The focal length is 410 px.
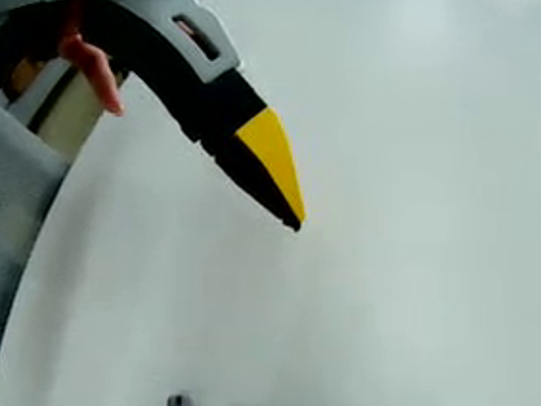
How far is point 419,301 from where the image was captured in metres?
0.190

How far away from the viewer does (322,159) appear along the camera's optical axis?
0.802 feet

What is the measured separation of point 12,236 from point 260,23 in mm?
257

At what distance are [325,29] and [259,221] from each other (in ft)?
0.643

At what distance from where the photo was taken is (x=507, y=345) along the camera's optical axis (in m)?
0.172

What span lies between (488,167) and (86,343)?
0.860ft

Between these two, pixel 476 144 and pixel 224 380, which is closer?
pixel 224 380

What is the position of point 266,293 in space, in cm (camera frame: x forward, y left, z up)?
(20.1, 0.2, -4.6)

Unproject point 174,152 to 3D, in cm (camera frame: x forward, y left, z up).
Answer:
(26.2, 6.2, 3.6)

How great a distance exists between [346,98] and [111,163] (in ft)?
0.537

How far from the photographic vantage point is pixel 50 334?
0.675 ft

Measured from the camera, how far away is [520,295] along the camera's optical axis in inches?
7.32

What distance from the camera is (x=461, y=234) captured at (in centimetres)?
20.9

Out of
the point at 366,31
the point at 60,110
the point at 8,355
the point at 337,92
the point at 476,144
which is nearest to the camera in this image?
the point at 8,355

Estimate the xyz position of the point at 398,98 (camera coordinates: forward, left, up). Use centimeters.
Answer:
(27.2, -8.5, 7.7)

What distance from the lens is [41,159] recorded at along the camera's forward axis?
0.860ft

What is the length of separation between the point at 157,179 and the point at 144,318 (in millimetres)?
90

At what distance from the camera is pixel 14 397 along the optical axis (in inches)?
7.41

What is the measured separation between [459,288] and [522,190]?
0.089 metres

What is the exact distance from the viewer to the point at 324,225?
0.219 m

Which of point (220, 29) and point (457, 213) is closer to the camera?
point (220, 29)

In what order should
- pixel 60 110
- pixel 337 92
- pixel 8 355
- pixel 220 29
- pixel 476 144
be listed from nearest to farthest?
1. pixel 220 29
2. pixel 8 355
3. pixel 476 144
4. pixel 337 92
5. pixel 60 110

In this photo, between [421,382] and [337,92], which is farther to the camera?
[337,92]
